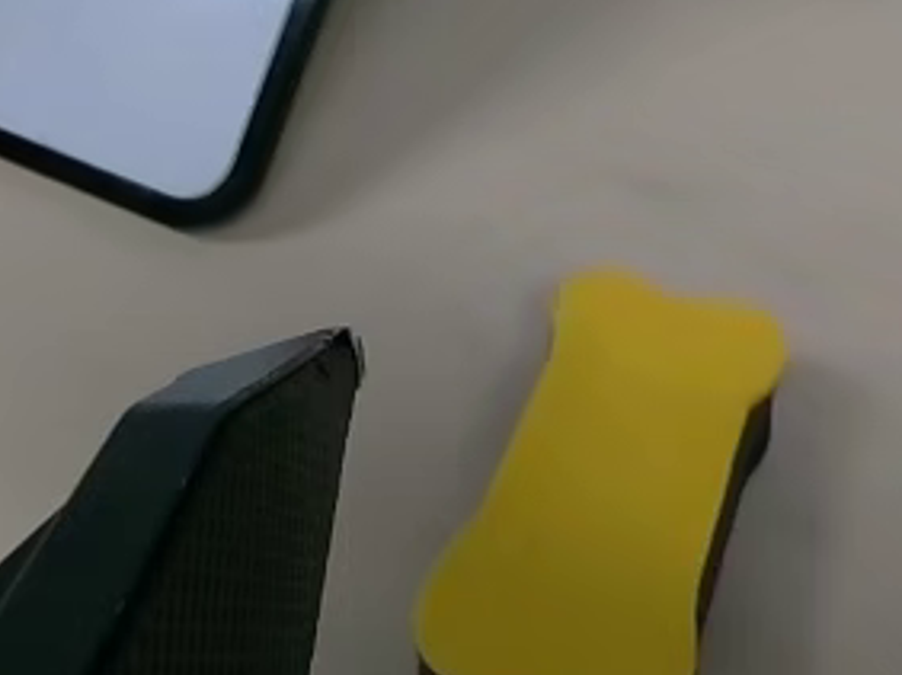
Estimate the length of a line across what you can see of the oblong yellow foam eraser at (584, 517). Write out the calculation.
Real span ~ 3.2 cm
Edge pixels: (488, 491), (720, 554)
Apparent span = sqrt((720 - 488)**2 + (554 - 491)**2) = 240 px
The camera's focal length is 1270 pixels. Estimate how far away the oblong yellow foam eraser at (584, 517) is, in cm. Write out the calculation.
Distance = focal length * real span / apparent span = 1270 * 3.2 / 240 = 16.9 cm
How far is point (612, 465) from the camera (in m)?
0.174
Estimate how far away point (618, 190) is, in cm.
22.4
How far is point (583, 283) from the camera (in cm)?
19.5
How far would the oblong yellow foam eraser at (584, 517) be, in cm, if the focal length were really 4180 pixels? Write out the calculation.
Distance = focal length * real span / apparent span = 4180 * 3.2 / 240 = 55.7 cm
